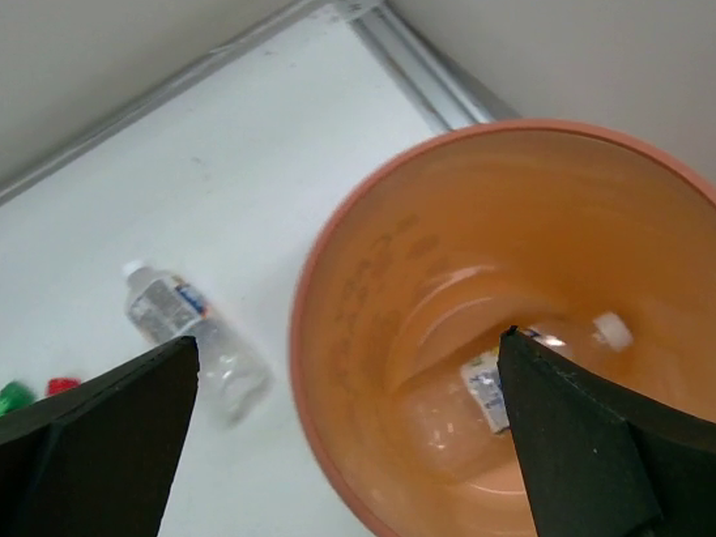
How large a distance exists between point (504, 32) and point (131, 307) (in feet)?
1.545

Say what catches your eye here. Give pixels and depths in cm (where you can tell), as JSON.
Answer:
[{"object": "metal rail", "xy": [416, 51], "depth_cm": 65.5}, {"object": "pale-labelled bottle", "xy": [187, 332]}, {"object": "orange bin", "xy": [390, 273], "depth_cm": 37.9}]

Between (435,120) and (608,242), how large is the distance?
12.56 inches

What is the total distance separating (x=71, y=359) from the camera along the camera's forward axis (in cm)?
59.5

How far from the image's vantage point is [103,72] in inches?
27.18

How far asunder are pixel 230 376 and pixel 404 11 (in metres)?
0.517

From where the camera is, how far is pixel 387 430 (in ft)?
1.343

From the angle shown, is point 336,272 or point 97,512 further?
point 336,272

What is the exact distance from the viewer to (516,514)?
1.216 feet

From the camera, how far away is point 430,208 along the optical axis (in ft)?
1.131

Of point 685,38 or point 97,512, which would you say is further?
point 685,38

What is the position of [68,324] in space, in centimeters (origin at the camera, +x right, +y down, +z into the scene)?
(-34.4, 6.7, 61.3)

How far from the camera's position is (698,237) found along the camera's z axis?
0.879 feet

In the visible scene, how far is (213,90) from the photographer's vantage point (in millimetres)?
695

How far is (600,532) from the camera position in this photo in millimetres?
83

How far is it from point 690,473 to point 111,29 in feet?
2.488

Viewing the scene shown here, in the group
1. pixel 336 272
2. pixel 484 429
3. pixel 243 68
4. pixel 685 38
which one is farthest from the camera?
pixel 243 68

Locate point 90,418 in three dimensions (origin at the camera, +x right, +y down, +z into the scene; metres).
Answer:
(-0.048, 0.027, 0.092)
